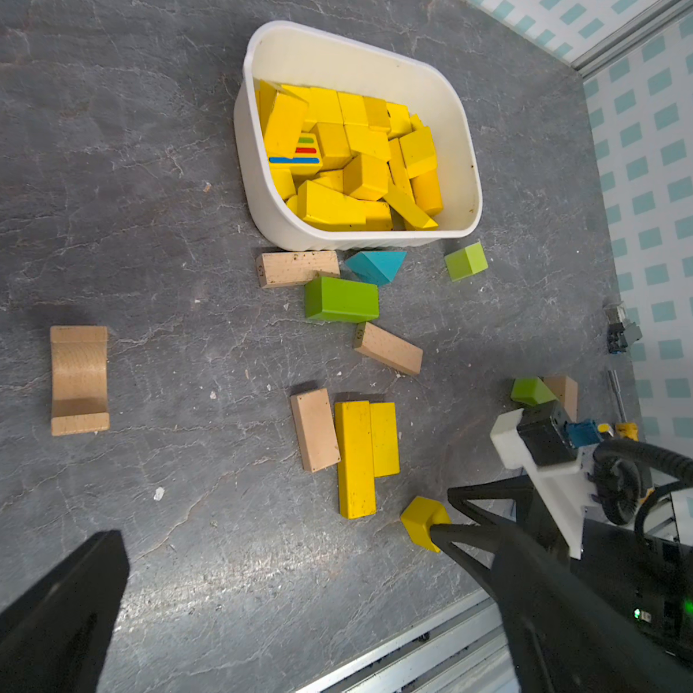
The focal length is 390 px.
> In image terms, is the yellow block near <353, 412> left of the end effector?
No
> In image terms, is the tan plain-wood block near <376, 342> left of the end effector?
No
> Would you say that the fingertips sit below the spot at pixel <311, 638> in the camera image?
No
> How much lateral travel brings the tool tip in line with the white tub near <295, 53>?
0.8 cm to the left
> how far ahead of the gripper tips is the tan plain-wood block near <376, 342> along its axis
25.5 cm
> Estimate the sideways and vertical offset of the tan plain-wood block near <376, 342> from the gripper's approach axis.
6.5 cm to the right, 7.8 cm down
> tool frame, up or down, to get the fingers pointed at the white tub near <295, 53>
Up
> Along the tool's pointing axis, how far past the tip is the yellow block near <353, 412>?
20.8 cm
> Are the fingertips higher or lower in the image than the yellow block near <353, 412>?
Lower
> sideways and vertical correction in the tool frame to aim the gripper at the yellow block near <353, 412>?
4.1 cm to the right, 11.8 cm down
